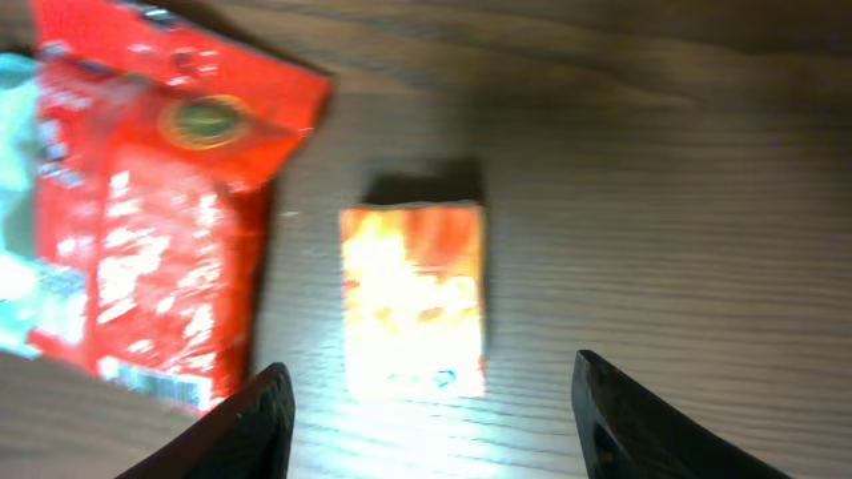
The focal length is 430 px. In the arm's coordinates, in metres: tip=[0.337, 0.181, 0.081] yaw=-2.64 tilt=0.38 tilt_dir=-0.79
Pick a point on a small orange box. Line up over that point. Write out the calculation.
Small orange box: pixel (413, 245)
Going straight down, the gripper lands at: (441, 322)
Error right in the picture ≈ -0.011 m
Error up in the picture ≈ 0.029 m
Picture right, in the arm's axes = (cos(yaw), sin(yaw)) = (cos(-2.64), sin(-2.64)) = (-0.877, -0.481)
Picture up, in the arm's axes = (-sin(yaw), cos(yaw)) = (0.481, -0.877)
Move = error right × picture right + error up × picture up = -0.011 × (-0.877, -0.481) + 0.029 × (0.481, -0.877) = (0.024, -0.020) m
Goal = tip + move = (0.337, 0.181) + (0.024, -0.020) = (0.361, 0.161) m
Length of the move = √(0.024² + (-0.020)²) = 0.031 m
Lined up to begin with (within 0.02 m)? 0.031 ≥ 0.02, so no
